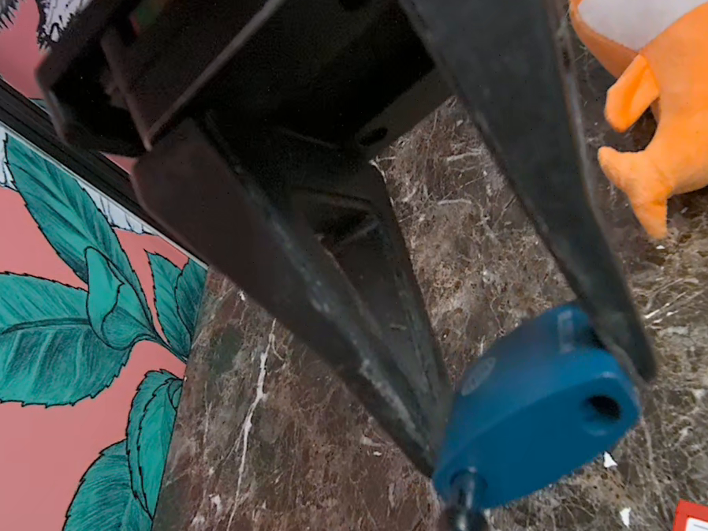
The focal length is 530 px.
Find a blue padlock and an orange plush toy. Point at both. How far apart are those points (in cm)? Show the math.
Blue padlock: at (546, 398), depth ≈ 8.3 cm
Orange plush toy: at (672, 20), depth ≈ 31.8 cm
Offset across the image ≈ 22.1 cm
Depth offset = 31.8 − 8.3 = 23.5 cm
Straight-line distance = √(offset across the image² + depth offset²) = √(22.1² + 23.5²) = 32.3 cm
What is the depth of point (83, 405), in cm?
58.2
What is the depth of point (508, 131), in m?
0.075
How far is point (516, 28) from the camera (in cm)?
7.1
